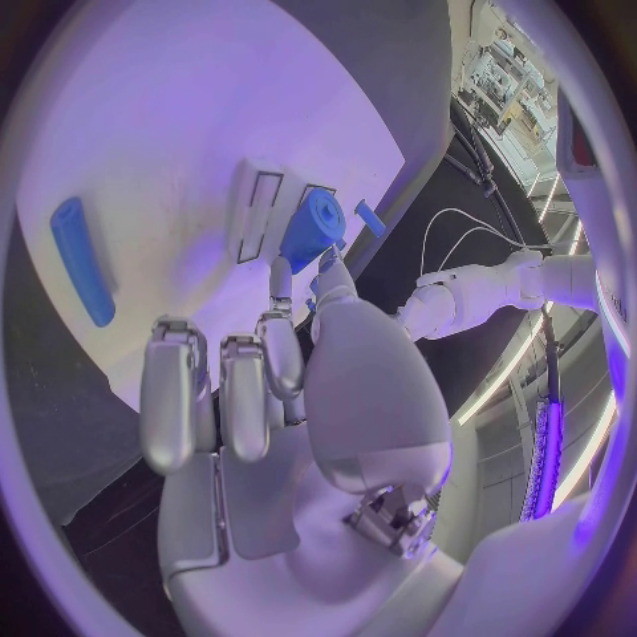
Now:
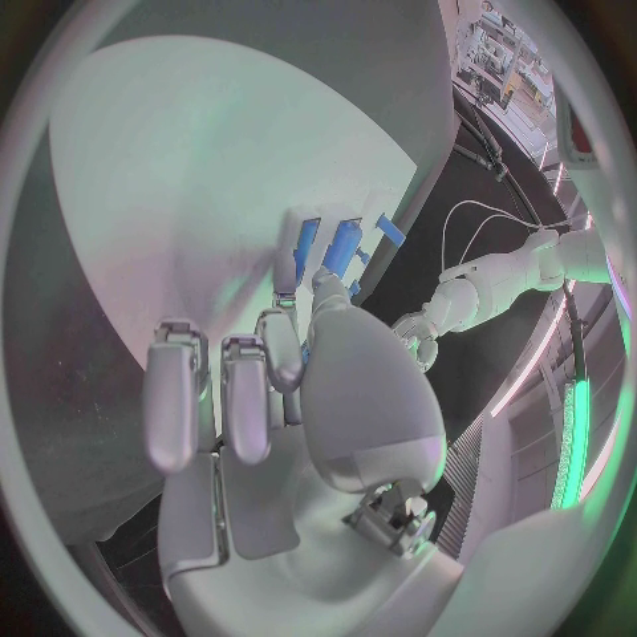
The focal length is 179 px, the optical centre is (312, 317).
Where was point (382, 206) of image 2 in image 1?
[363, 191]
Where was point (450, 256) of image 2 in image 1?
[430, 261]
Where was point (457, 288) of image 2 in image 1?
[434, 294]
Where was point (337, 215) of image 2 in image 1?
[304, 177]
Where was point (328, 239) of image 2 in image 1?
[292, 205]
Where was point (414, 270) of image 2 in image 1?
[392, 270]
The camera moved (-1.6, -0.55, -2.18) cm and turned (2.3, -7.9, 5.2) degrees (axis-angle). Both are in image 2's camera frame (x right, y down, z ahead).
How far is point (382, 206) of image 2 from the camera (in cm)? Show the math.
In image 1: (363, 191)
Lens distortion: too large to triangulate
Depth ≈ 22.7 cm
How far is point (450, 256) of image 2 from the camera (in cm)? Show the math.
In image 1: (430, 261)
Lens distortion: too large to triangulate
Depth ≈ 58.3 cm
